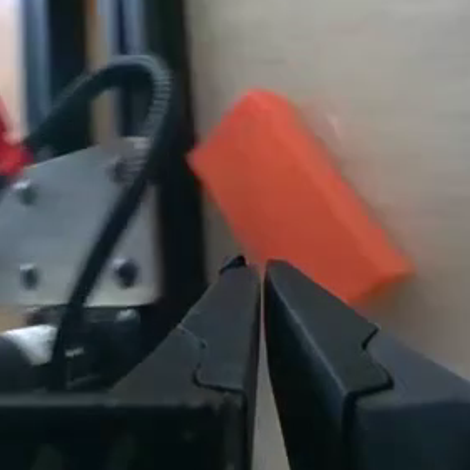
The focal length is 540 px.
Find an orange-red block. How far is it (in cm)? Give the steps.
Location: (300, 218)
Edges: (223, 115), (363, 303)
Size in the image = sqrt((363 - 223)^2 + (303 - 115)^2) = 234 px
True size ≈ 6.1 cm
Distance from the camera = focal length * true size / size in the image = 540 * 6.1 / 234 = 14.1 cm
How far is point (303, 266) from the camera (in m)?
0.132
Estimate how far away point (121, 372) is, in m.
0.159
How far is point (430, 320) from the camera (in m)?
0.130
